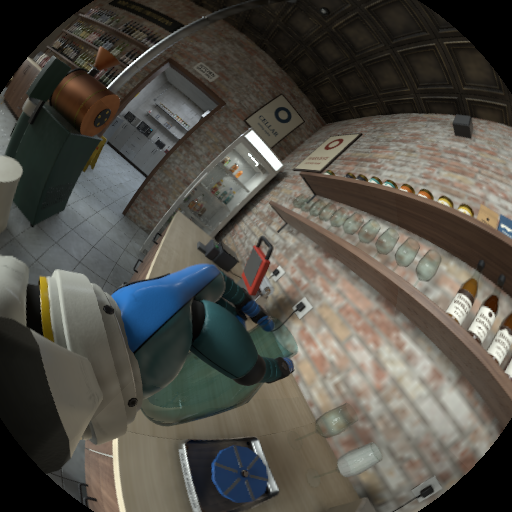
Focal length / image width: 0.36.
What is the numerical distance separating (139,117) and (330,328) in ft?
22.465

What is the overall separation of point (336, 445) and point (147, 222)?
9.711 feet

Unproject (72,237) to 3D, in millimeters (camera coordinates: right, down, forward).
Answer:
(-1709, -172, 1078)

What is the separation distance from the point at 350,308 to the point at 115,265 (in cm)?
193.6

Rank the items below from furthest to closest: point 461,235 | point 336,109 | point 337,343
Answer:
point 336,109 > point 337,343 > point 461,235

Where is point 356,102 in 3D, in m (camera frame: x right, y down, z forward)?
(1.282, -1.959, 1.487)

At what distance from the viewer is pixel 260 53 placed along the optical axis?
153.1 cm

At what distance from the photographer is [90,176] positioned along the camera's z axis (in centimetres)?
186.8

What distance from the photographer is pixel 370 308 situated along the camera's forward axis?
0.605 m

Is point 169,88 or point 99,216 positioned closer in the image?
point 99,216

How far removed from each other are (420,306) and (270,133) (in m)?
2.706

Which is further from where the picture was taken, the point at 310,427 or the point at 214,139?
the point at 214,139

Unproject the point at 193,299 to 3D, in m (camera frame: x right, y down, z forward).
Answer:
(-0.032, 0.023, 0.089)

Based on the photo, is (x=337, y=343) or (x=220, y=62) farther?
(x=220, y=62)

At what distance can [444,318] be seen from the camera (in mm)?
247

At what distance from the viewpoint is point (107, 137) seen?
2706mm

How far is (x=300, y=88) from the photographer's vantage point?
6.380 feet

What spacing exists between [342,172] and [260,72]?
85.75 inches

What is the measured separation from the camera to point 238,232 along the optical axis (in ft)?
6.297

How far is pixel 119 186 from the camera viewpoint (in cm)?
257.2

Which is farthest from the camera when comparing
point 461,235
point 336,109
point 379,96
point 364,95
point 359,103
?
point 336,109

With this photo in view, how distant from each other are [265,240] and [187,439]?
2.262 ft

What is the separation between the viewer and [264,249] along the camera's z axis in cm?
138.2
